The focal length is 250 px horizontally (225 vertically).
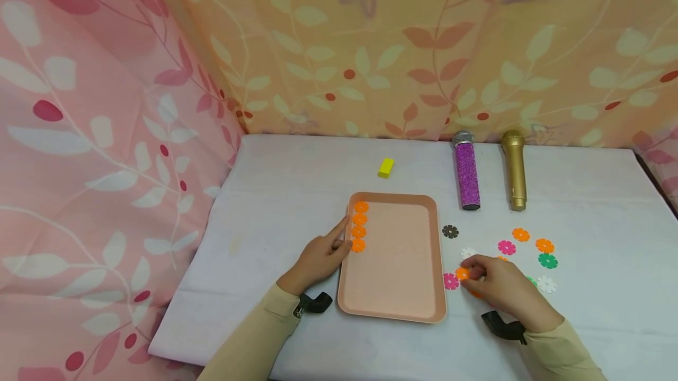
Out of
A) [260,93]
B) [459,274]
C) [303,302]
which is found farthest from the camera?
[260,93]

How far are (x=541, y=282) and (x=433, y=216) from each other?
23.0cm

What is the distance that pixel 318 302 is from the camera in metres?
0.446

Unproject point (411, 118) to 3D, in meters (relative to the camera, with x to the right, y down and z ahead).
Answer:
(0.175, -0.197, 0.608)

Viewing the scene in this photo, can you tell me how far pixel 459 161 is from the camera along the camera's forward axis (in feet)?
1.942

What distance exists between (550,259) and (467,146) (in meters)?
0.310

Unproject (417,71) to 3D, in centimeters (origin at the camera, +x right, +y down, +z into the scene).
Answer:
(15.3, -26.4, 49.3)

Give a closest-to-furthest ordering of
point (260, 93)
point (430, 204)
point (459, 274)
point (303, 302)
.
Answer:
point (303, 302), point (459, 274), point (430, 204), point (260, 93)

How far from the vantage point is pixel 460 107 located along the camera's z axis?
58.9cm

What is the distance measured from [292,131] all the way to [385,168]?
29.8cm

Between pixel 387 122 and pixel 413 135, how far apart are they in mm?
81

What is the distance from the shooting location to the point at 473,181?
55.5 centimetres

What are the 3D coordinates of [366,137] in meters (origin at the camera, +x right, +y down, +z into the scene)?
(0.075, -0.169, 0.705)

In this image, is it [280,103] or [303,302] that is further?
[280,103]

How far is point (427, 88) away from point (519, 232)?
0.389 metres

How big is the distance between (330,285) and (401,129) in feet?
1.500

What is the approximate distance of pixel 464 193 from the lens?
0.545 m

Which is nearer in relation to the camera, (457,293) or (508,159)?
(457,293)

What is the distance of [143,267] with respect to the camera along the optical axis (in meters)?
0.427

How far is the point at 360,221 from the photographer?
0.554m

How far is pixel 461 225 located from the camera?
0.540 m

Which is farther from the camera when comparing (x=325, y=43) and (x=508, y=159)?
(x=508, y=159)

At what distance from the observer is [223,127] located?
1.967ft
